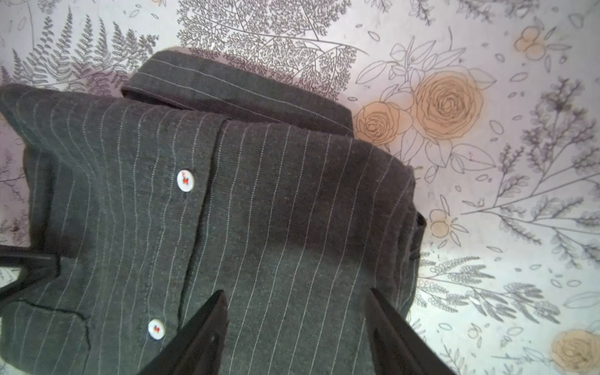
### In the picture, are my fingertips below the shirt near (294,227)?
yes

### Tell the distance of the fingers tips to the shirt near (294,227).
approx. 3.5cm

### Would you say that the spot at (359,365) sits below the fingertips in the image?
yes

